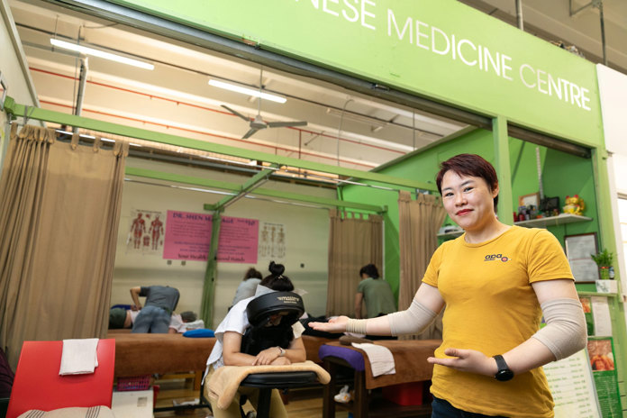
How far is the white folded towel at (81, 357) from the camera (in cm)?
231.8
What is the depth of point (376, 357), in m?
3.357
